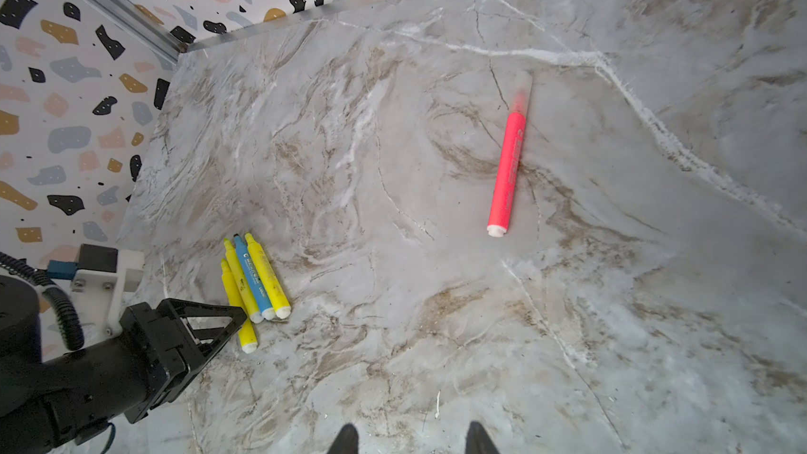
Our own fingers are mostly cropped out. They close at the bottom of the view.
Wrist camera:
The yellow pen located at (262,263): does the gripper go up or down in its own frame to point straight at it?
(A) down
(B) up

A

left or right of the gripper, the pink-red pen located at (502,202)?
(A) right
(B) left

A

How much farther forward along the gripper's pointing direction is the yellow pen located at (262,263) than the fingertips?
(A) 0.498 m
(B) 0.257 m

B

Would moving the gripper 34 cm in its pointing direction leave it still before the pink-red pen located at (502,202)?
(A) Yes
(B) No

B

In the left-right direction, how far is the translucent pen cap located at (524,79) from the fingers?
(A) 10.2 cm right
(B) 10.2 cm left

A

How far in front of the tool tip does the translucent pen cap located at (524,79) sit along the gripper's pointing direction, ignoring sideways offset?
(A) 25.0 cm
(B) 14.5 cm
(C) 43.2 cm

A

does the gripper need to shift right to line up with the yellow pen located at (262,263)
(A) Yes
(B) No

B

